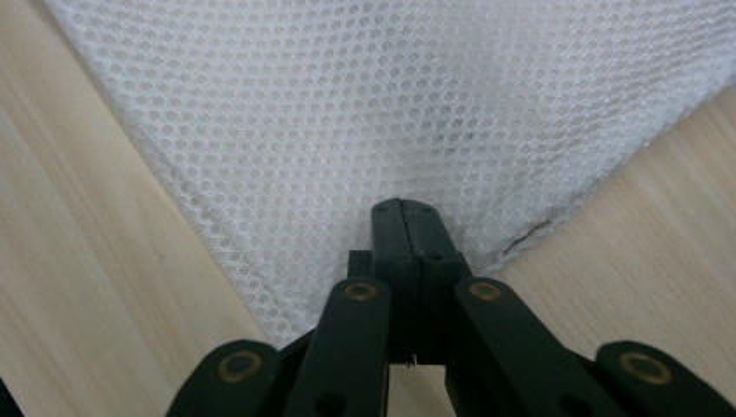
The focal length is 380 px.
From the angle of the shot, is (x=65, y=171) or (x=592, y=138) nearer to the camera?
(x=592, y=138)

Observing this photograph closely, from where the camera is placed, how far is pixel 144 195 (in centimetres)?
11.6

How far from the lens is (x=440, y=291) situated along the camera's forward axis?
7.1 centimetres

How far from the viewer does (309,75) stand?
0.329 feet

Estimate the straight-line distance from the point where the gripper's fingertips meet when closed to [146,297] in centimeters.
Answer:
7.9

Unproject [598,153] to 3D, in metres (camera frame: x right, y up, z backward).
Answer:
(0.059, 0.014, -0.096)

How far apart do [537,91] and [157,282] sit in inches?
4.80

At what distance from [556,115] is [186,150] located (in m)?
0.097

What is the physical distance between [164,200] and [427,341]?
9.0 cm

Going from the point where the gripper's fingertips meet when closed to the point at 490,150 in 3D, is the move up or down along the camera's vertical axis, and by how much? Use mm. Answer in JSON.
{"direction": "up", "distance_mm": 22}

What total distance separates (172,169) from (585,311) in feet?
0.403

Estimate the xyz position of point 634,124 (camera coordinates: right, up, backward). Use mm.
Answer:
(69, 22, -96)

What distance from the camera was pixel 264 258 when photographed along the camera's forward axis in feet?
0.315

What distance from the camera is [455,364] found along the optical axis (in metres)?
0.068

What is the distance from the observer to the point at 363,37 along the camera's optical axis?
0.099m

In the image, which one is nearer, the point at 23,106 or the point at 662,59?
the point at 662,59

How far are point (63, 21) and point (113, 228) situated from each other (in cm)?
6.4

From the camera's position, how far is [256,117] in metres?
0.100

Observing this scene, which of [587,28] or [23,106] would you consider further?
[23,106]

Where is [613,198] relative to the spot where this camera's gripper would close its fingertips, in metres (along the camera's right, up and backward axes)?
(0.065, 0.009, -0.001)

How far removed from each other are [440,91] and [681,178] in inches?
3.15

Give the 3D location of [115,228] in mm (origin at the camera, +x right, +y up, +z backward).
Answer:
(-78, -6, -116)

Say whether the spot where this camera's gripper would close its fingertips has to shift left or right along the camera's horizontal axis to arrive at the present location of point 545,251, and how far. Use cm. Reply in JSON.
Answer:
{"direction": "right", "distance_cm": 4.4}

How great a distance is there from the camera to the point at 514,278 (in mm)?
104

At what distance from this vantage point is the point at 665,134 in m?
0.112
